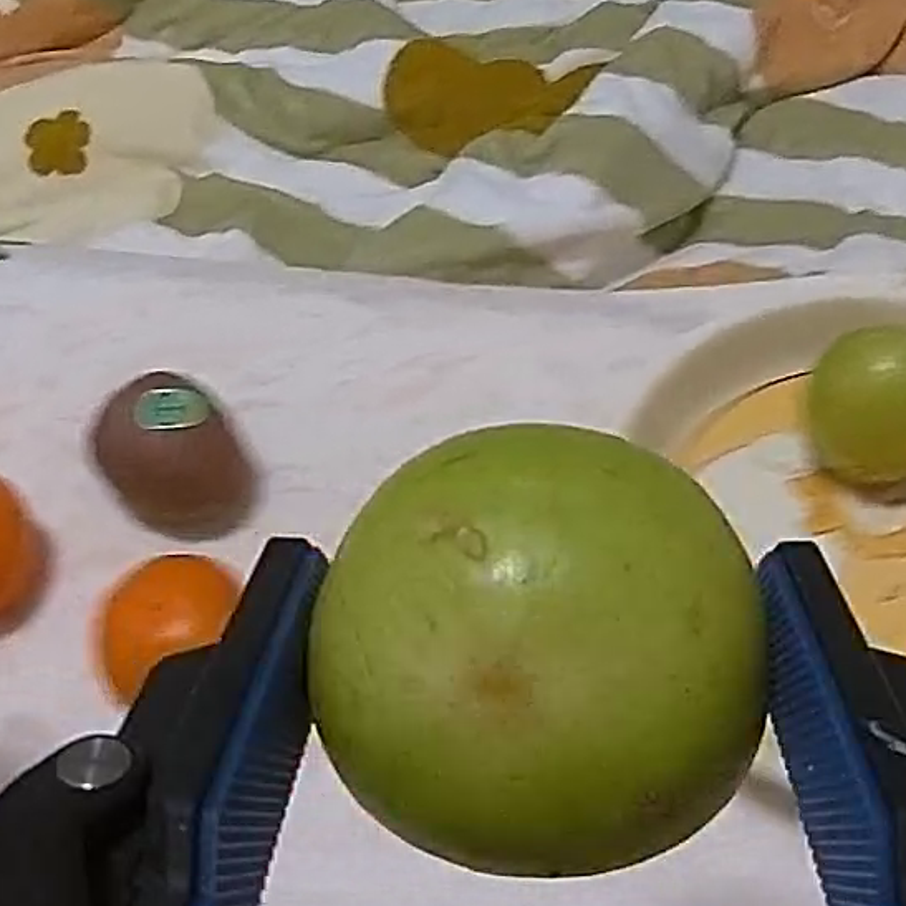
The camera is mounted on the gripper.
With the gripper opened to 7 cm, will the green fruit at <537, 618> fit between the fingers? Yes or no? Answer: Yes
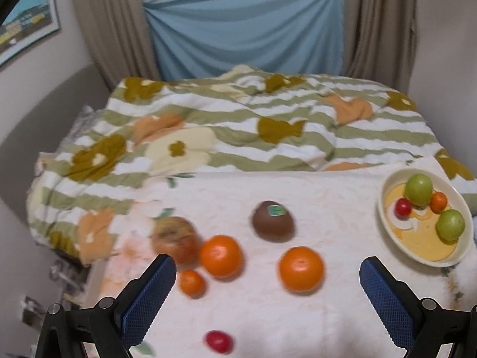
With the gripper opened to 7.9 cm, will the small orange at <301, 266> fit between the fingers? Yes or no? Answer: Yes
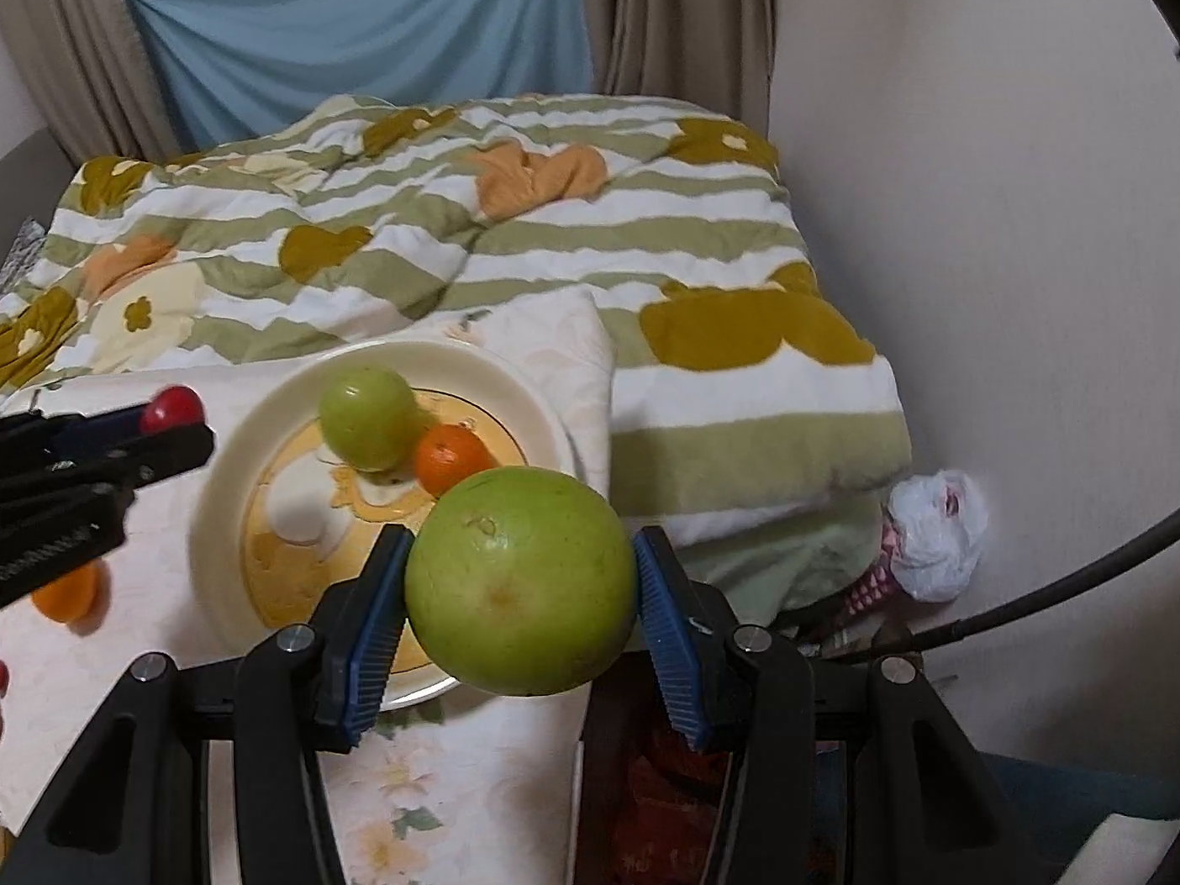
With the gripper opened to 7 cm, will the big green fruit at <520, 569> fit between the fingers? Yes or no? Answer: Yes
